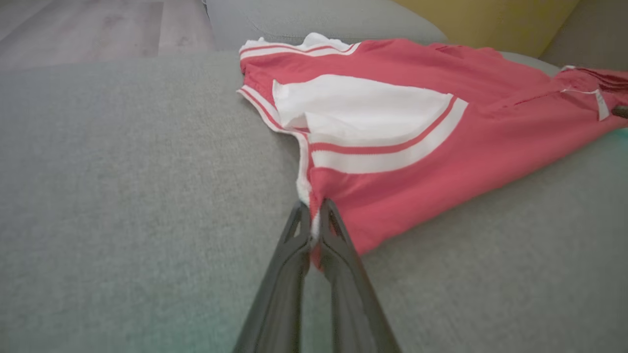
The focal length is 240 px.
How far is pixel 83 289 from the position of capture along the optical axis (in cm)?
9.5

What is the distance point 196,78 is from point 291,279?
220 millimetres

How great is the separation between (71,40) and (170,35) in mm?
443

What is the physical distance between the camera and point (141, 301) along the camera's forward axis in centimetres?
9.5

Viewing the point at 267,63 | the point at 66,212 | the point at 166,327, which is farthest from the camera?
the point at 267,63

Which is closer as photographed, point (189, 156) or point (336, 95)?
point (189, 156)

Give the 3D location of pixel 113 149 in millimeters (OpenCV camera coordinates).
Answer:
(-125, -24, 145)

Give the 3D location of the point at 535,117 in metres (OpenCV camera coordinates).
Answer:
(0.186, -0.058, 0.193)

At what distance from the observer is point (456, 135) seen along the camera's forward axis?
17.2 cm

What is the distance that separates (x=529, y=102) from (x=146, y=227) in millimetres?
325

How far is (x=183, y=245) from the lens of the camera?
0.112 m

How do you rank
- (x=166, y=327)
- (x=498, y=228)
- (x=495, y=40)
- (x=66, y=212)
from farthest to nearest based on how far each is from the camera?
(x=495, y=40) > (x=498, y=228) > (x=66, y=212) > (x=166, y=327)

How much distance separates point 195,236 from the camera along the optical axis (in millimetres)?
115

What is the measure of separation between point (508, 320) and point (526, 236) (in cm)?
6.0

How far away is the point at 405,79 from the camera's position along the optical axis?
235 millimetres

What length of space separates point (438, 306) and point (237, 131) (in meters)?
0.158

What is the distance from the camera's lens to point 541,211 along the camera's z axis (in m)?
0.158

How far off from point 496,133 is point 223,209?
20.3 cm

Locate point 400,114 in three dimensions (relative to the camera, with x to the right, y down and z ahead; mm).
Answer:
(66, -55, 182)

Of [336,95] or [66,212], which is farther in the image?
[336,95]

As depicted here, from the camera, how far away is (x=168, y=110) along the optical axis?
0.581ft

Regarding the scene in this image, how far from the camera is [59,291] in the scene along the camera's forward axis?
9.3 centimetres
